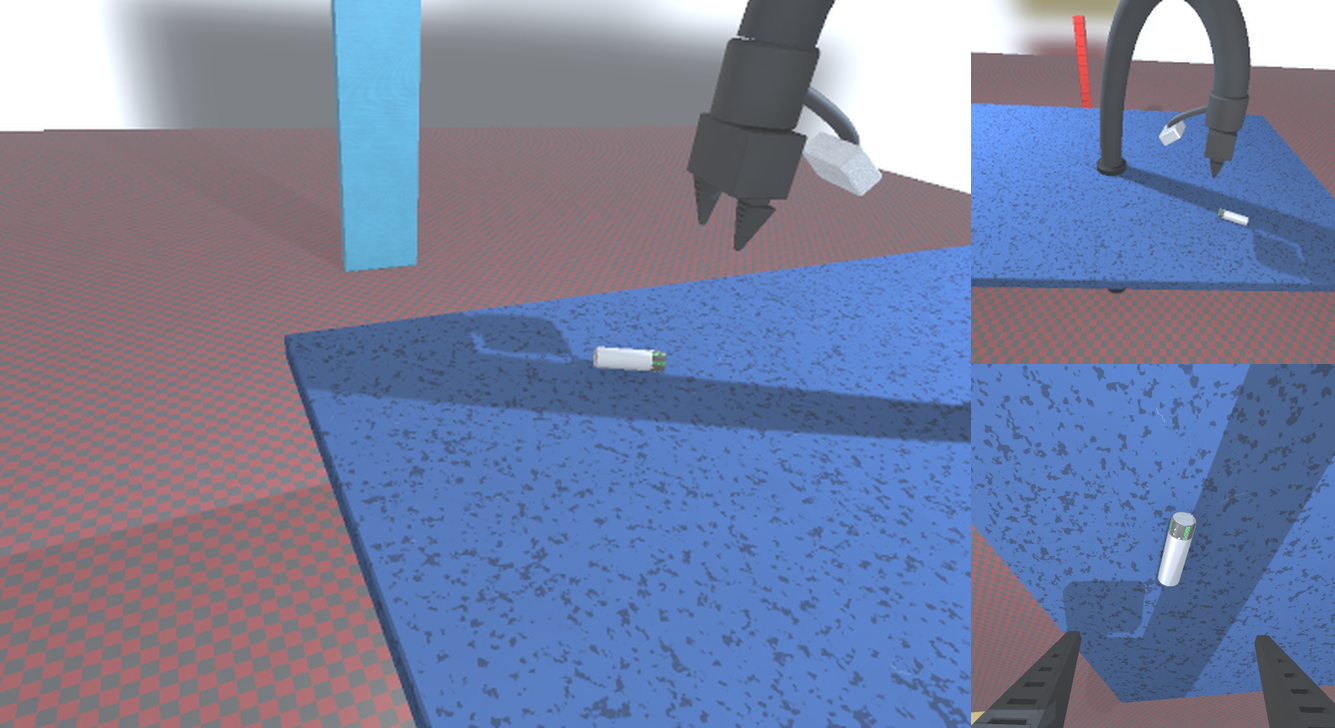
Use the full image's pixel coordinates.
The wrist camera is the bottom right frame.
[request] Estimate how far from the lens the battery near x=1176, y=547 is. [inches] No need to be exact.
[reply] approx. 9 in
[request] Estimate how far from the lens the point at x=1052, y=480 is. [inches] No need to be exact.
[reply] approx. 9 in
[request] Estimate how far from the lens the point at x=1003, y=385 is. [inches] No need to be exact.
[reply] approx. 7 in
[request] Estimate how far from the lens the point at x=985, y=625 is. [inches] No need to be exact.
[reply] approx. 56 in
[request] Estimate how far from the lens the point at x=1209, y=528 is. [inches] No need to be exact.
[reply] approx. 9 in
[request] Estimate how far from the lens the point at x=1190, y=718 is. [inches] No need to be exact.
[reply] approx. 80 in
